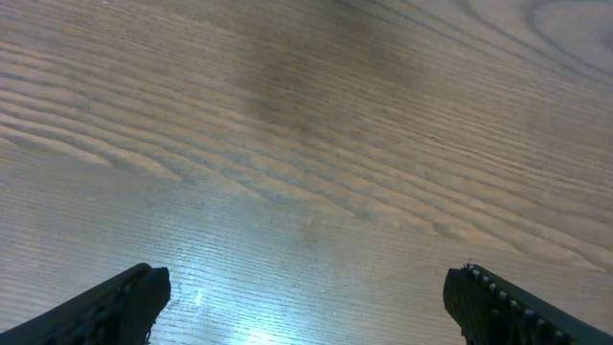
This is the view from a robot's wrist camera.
The picture puts point (334, 38) at a depth of 292 millimeters.
The camera is separated from point (215, 22) by 277 millimeters.
Seen from the camera, point (561, 19) lies at a depth of 326 millimeters.
The depth of point (198, 281) is 277 millimeters.
In the depth comparison of point (157, 32) and point (495, 171), the closer one is point (157, 32).
The z-distance from the camera to point (411, 95) is 303 millimeters.
Taking depth into account, point (411, 95) and point (198, 281) are 264 millimeters apart.
